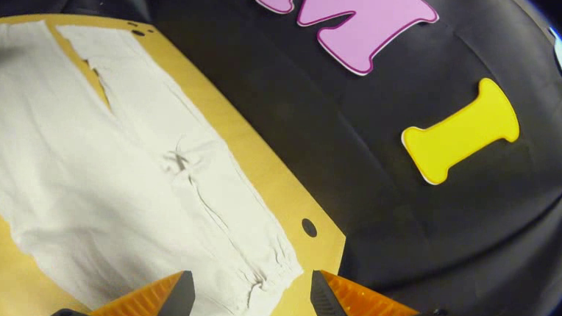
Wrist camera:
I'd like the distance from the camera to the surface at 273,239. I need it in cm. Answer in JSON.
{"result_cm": 41.4}

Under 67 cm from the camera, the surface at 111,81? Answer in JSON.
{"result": true}

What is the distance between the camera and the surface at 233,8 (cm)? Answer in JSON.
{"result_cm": 53.6}

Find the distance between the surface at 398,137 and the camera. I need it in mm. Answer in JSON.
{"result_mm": 525}

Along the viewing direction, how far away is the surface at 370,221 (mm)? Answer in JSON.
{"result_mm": 652}

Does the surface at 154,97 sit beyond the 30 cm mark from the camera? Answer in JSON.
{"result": true}

